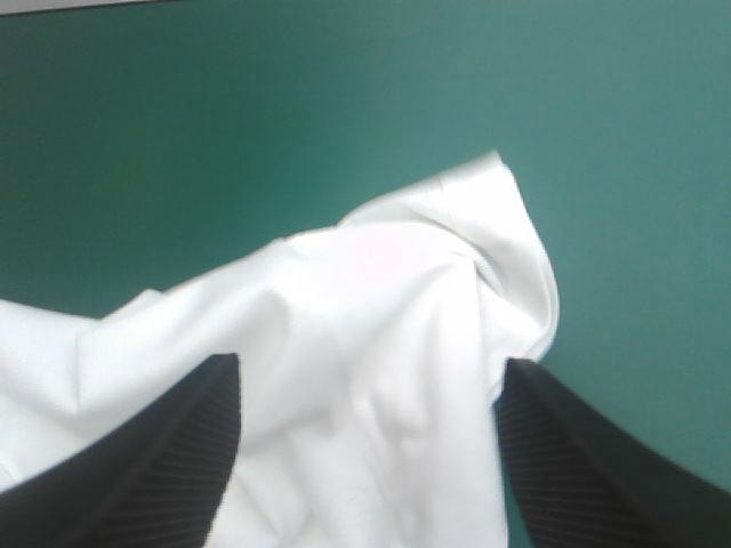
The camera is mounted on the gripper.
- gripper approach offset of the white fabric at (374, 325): 8.8 cm
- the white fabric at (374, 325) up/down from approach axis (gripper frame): down by 3.1 cm
